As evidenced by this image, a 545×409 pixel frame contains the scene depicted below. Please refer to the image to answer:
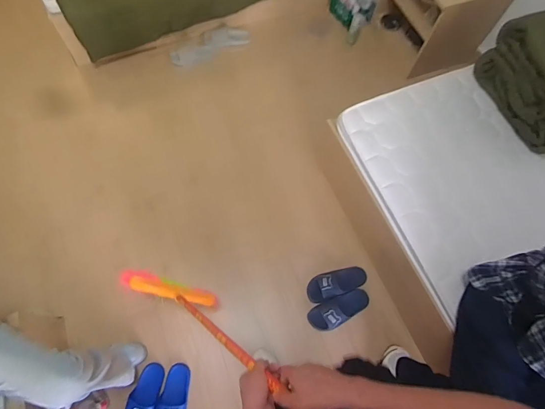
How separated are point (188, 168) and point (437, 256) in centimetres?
148.8

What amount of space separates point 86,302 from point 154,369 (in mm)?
459

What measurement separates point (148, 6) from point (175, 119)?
707mm

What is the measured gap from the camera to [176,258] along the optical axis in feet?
5.537

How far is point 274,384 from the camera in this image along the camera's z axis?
592mm

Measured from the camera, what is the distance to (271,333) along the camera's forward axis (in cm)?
155.6

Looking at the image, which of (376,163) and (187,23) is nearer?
(376,163)

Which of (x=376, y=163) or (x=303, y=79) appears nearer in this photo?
(x=376, y=163)

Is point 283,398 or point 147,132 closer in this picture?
point 283,398

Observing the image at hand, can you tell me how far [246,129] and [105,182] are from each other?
41.80 inches

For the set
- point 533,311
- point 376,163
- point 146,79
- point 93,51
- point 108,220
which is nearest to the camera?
point 533,311

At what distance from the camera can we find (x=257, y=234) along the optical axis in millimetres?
1747

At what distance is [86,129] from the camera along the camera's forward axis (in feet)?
7.288

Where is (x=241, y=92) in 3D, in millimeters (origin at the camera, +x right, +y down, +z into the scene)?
(-227, -810, 2473)

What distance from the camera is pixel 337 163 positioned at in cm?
207.9

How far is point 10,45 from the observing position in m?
2.055

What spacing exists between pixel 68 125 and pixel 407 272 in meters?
2.193

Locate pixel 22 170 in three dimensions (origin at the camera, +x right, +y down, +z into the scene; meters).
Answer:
(-1.516, -0.204, 2.013)

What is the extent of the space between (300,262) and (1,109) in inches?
79.58

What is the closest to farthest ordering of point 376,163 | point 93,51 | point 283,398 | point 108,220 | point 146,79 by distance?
point 283,398 < point 376,163 < point 108,220 < point 93,51 < point 146,79

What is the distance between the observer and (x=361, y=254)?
1.753m

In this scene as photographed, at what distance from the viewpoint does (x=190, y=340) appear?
147.7 cm

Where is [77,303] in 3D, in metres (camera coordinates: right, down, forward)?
(-0.908, 0.458, 1.557)
